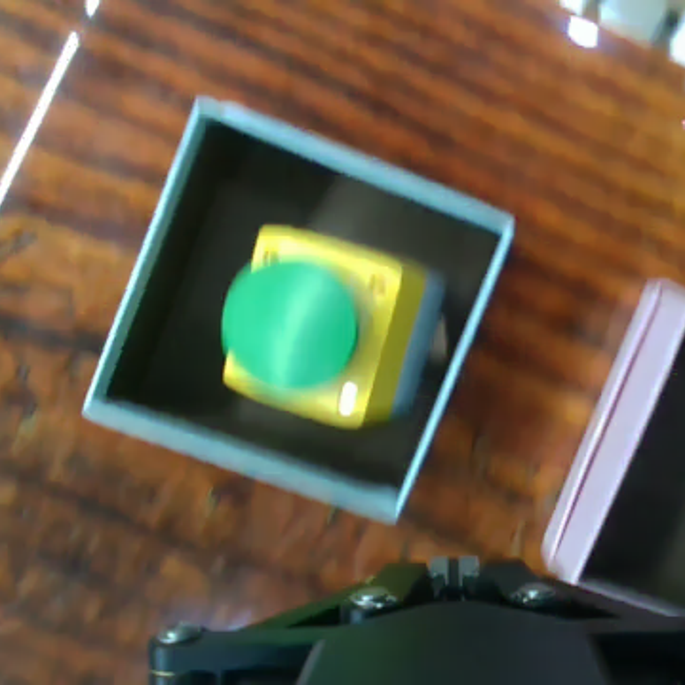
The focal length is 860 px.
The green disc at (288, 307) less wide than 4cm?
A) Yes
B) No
B
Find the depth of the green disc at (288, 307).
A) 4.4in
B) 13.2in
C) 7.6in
B
